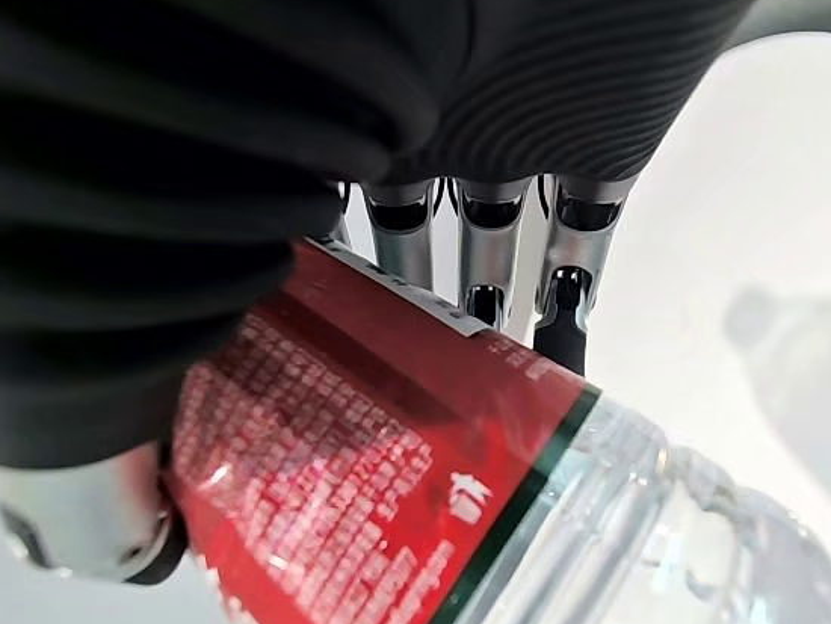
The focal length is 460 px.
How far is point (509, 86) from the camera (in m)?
0.060
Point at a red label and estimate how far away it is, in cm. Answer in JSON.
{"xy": [358, 437], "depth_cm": 6.6}
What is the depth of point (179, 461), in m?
0.073
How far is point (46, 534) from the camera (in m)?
0.071
